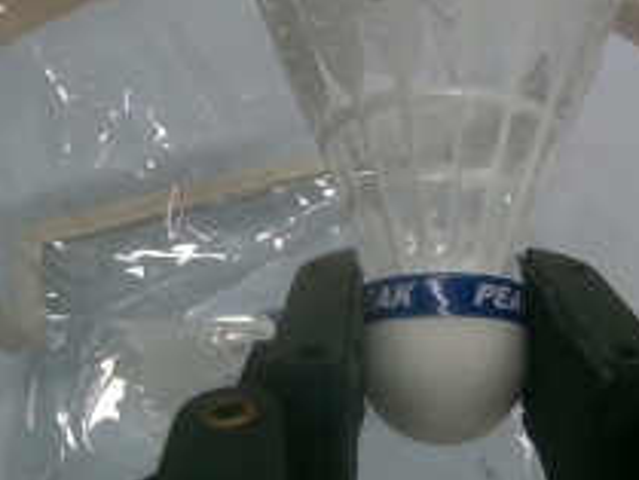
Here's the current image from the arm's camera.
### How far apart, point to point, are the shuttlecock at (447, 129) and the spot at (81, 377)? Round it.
approx. 23 cm

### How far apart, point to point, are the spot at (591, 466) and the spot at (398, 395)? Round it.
approx. 3 cm

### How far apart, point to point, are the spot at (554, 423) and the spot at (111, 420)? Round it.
approx. 23 cm

